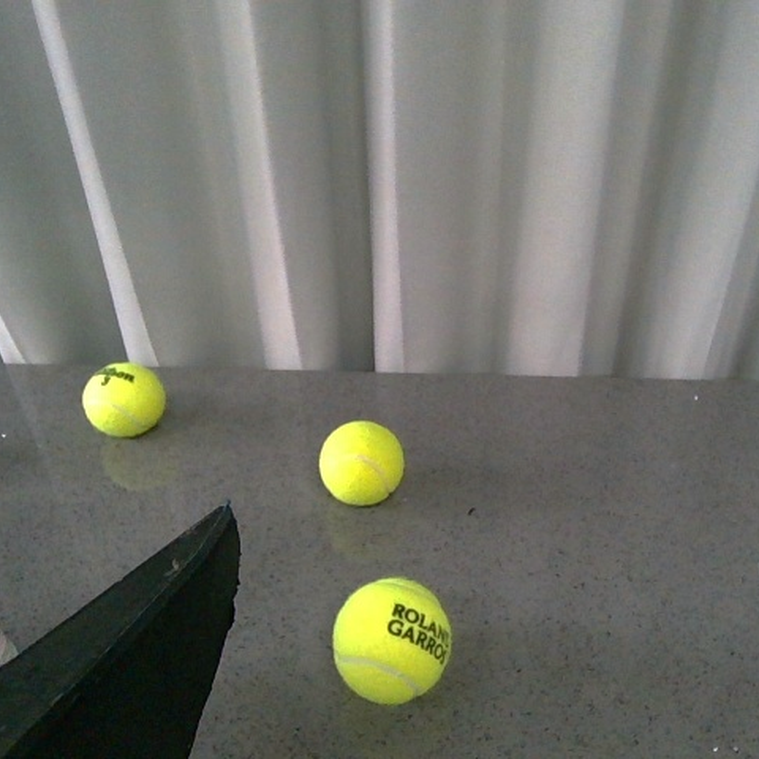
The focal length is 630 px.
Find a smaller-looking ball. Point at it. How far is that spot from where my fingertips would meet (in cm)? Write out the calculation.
Where the fingertips would meet: at (489, 528), depth: about 10.0 cm
Smaller-looking ball: at (125, 394), depth: about 55.8 cm
Forward = object depth - fingertip depth = 55.8 - 10.0 = 45.8 cm
Right of the fingertips: about -28.8 cm
Down from the fingertips: about -1.6 cm
Straight-line distance = sqrt(forward^2 + right^2 + down^2) = sqrt(45.8^2 + (-28.8)^2 + (-1.6)^2) = 54.1 cm
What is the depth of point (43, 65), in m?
0.565
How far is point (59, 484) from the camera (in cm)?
53.2
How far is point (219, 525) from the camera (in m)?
0.093
